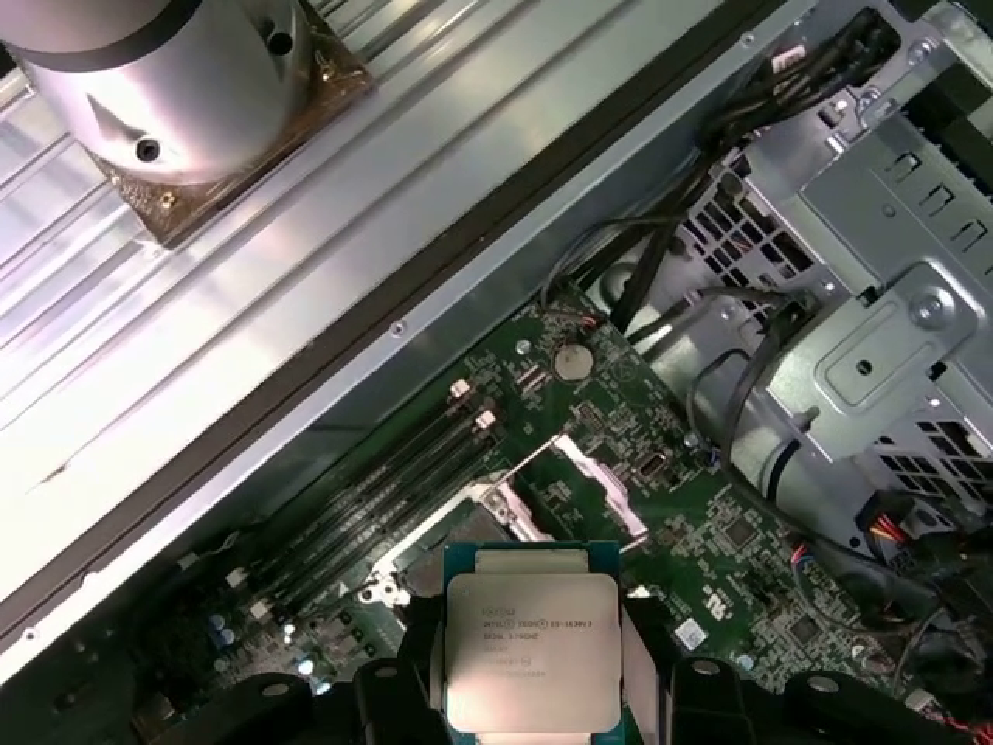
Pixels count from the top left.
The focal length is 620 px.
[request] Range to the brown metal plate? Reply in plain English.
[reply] That's 0.352m.
